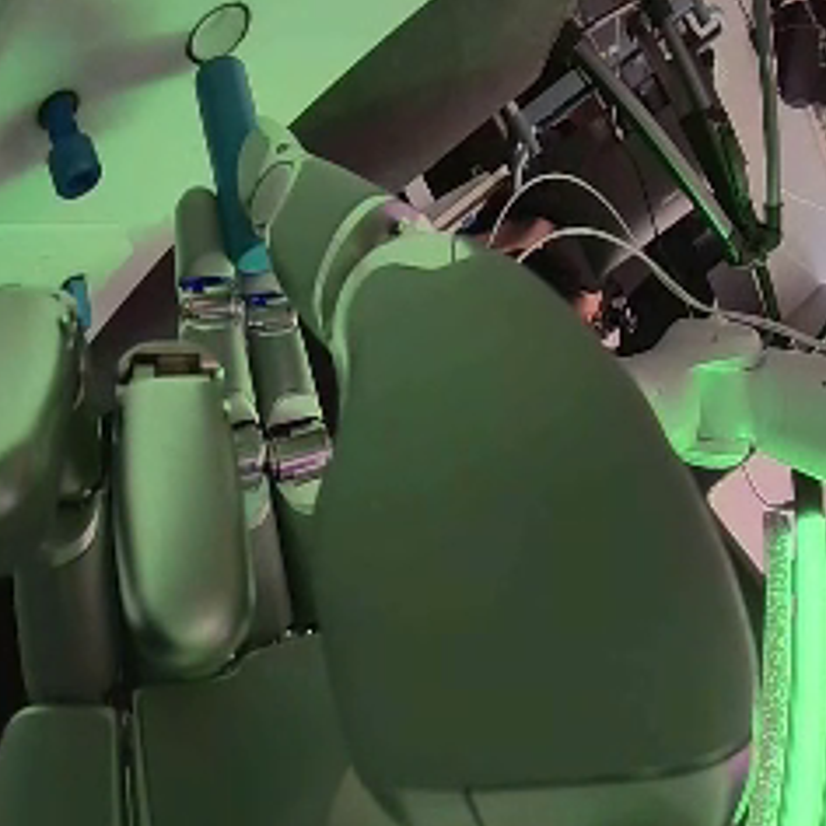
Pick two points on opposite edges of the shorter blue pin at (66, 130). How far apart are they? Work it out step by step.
True size: about 2.4 cm
Edge pixels: (58, 93), (81, 199)
Size in pixels = sqrt((81 - 58)^2 + (199 - 93)^2) = 108 px
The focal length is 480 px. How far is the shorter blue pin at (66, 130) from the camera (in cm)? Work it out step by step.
Distance = focal length * true size / size in pixels = 480 * 2.4 / 108 = 10.7 cm
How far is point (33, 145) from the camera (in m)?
0.106
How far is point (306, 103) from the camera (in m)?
0.211
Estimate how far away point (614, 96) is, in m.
0.498
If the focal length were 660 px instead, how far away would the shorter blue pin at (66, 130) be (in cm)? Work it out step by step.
Distance = focal length * true size / size in pixels = 660 * 2.4 / 108 = 14.7 cm
